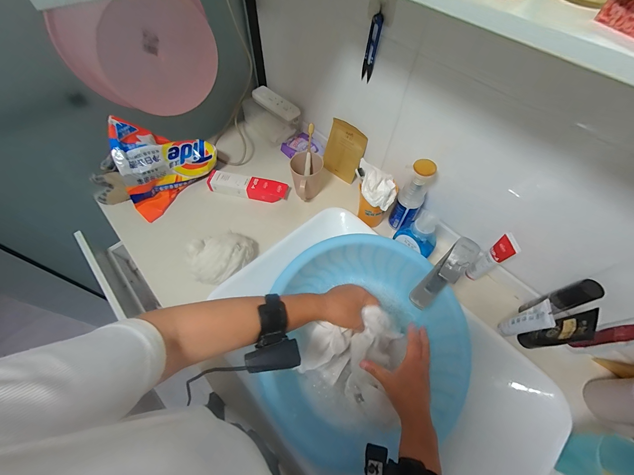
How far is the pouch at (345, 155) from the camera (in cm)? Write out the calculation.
Endpoints: (352, 125), (335, 175)
Real size ≈ 14.8 cm
Size in the image = √((352 - 335)² + (175 - 125)²) = 53 px
Focal length ≈ 270 px
Depth = focal length · real size / size in the image = 270 · 14.8 / 53 = 75.4 cm
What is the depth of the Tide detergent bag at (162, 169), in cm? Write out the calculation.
Endpoints: (109, 158), (217, 158)
Real size ≈ 28.1 cm
Size in the image = 217 - 109 = 108 px
Depth = focal length · real size / size in the image = 270 · 28.1 / 108 = 70.2 cm
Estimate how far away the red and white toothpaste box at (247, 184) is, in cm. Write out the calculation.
Endpoints: (207, 179), (287, 194)
Real size ≈ 22.3 cm
Size in the image = √((287 - 207)² + (194 - 179)²) = 81 px
Depth = focal length · real size / size in the image = 270 · 22.3 / 81 = 74.3 cm
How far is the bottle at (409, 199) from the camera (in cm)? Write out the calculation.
Endpoints: (428, 159), (396, 230)
Real size ≈ 17.6 cm
Size in the image = √((428 - 396)² + (230 - 159)²) = 78 px
Depth = focal length · real size / size in the image = 270 · 17.6 / 78 = 60.9 cm
